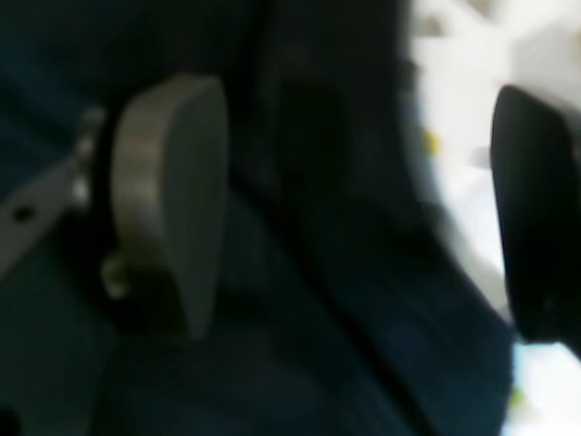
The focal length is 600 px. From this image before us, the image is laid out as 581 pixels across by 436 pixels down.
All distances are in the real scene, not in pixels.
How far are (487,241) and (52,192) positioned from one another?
105 mm

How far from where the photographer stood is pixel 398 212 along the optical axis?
154 millimetres

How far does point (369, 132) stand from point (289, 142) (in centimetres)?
2.2

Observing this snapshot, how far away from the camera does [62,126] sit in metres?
0.154

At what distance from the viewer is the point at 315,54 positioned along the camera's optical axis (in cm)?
14.3

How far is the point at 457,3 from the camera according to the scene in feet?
0.419

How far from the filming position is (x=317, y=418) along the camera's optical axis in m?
0.192

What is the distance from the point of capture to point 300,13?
5.50 inches

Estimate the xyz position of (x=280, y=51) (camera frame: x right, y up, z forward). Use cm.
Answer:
(-0.2, 4.1, 14.5)

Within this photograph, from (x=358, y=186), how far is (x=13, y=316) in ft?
0.316

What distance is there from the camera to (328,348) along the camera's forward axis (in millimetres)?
181

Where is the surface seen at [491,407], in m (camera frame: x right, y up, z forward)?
(0.059, -0.055, 0.171)

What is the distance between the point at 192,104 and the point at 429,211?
0.077 m

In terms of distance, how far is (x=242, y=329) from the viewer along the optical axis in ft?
0.613

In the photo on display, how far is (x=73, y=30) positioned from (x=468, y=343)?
135mm

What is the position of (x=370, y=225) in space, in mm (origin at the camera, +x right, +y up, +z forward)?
(22, -2, 158)

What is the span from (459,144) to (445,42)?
2.5 centimetres

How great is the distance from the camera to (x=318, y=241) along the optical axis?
0.544 feet

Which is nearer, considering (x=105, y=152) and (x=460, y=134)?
(x=105, y=152)
